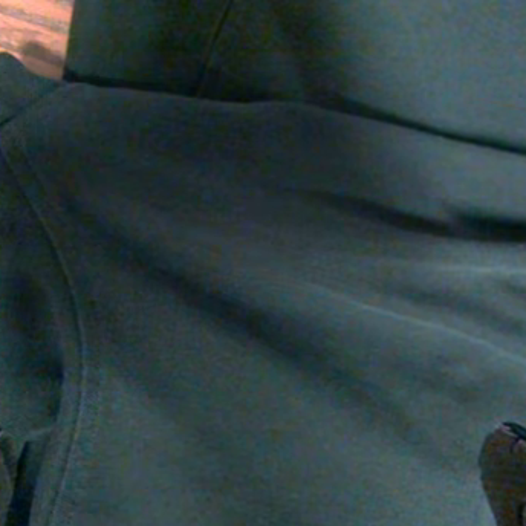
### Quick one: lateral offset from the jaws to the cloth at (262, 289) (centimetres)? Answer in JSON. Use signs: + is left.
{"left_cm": -0.5}

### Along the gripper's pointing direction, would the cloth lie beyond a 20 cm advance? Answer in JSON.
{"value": false}

